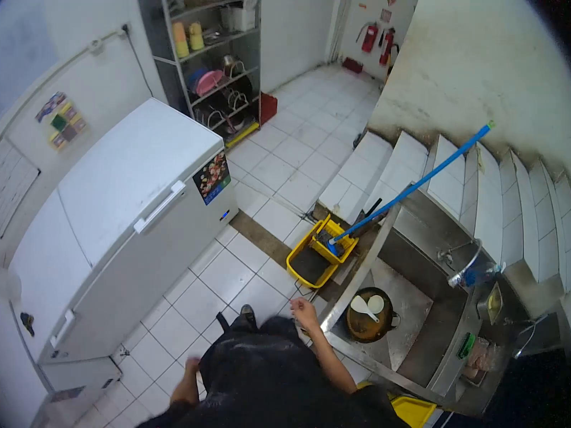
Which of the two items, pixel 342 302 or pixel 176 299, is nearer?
pixel 342 302

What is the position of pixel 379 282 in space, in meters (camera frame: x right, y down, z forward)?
(0.507, 0.361, 1.064)

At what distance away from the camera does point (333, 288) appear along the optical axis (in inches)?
54.48

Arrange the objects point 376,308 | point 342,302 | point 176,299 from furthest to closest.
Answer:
point 176,299, point 376,308, point 342,302

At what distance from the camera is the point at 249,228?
1.623 metres

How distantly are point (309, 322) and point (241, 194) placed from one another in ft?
4.276

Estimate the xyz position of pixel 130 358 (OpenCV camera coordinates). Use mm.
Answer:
(-1173, 1156, 1116)

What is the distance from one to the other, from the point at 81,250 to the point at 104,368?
1337 mm

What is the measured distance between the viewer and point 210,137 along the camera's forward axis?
0.828m

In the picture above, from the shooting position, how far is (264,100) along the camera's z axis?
5.927ft

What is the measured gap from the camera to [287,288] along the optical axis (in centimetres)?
148.6

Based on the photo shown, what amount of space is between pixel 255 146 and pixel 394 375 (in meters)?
1.936

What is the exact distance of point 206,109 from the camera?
4.607ft

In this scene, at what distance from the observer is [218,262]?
4.896 ft

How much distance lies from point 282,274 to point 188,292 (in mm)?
689

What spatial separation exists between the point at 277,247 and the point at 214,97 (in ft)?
3.965

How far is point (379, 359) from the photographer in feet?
2.891

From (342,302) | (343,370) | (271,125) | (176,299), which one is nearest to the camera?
(343,370)

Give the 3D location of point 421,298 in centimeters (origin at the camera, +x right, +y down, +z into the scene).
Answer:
(80.0, 48.5, 102.9)

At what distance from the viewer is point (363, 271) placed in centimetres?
75.7

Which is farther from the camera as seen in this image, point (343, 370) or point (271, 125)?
point (271, 125)

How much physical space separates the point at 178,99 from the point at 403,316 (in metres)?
1.885

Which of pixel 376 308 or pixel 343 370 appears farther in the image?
pixel 376 308
